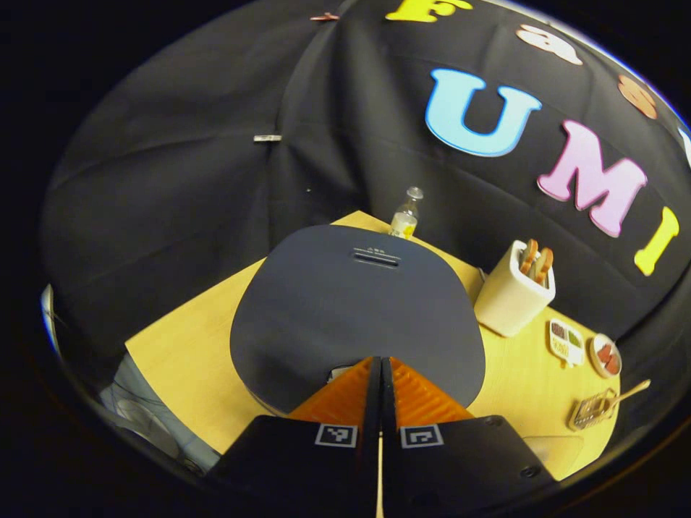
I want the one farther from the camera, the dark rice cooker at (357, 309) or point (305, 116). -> point (305, 116)
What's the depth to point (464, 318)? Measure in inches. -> about 7 inches
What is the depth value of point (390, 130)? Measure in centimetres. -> about 59 centimetres
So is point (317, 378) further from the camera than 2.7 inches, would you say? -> yes
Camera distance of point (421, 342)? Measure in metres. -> about 0.16 metres
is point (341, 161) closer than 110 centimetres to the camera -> yes
